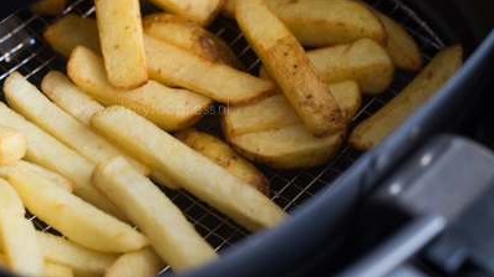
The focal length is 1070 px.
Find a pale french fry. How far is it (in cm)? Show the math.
Location: (188, 168)
Edge pixels: (98, 113), (275, 222)
Apparent size = sqrt((275 - 98)**2 + (222 - 113)**2) = 208 px
True size ~ 6.3 cm
Depth = focal length * true size / apparent size = 1070 * 6.3 / 208 = 32.4 cm
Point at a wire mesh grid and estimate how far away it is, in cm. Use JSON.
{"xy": [40, 60], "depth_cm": 38.0}
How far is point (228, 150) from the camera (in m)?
0.341
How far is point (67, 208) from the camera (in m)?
0.311
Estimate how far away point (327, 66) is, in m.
0.351
